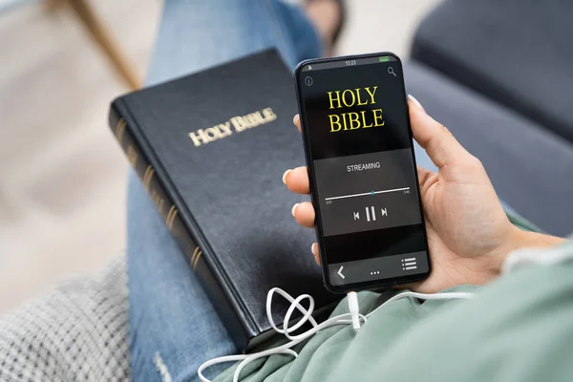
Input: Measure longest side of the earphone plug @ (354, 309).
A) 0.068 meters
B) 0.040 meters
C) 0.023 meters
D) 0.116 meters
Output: C
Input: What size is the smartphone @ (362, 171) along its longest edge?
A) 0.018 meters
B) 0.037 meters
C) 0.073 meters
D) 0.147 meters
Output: D
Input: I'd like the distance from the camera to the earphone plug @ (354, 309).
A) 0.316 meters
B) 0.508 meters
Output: B
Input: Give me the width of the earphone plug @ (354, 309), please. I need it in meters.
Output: 0.006 meters.
